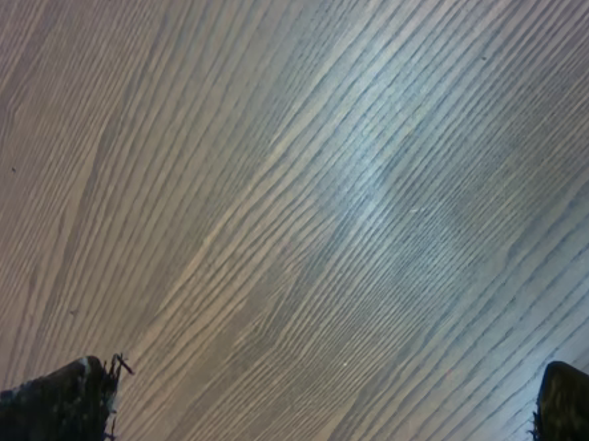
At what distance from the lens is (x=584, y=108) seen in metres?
0.230

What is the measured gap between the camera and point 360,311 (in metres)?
0.304

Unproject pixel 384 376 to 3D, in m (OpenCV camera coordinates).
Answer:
(0.066, 0.113, 0.307)

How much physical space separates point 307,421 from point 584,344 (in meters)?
0.207

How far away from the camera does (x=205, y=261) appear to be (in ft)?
1.129

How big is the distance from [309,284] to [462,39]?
19.0 cm

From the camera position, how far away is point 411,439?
0.309 meters

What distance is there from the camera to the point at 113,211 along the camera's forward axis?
368 millimetres

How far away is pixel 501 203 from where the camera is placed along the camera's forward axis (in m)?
0.256

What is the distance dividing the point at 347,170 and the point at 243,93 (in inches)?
3.59

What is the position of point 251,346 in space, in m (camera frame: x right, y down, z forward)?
(-0.033, 0.099, 0.344)

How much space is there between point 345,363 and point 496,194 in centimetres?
16.1

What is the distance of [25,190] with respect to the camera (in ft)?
1.312

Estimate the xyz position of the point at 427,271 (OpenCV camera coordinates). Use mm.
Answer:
(89, 34, 281)

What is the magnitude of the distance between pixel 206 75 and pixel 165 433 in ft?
1.023

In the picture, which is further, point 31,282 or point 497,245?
point 31,282

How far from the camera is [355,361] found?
0.313m

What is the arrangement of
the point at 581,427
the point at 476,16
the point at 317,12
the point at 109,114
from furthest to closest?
the point at 109,114
the point at 317,12
the point at 476,16
the point at 581,427

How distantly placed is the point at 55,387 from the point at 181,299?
11.28 inches

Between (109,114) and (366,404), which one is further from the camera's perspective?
(109,114)

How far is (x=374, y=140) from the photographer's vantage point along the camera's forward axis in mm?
278

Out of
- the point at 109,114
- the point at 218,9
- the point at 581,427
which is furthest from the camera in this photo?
the point at 109,114

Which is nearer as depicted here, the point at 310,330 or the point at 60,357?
the point at 310,330
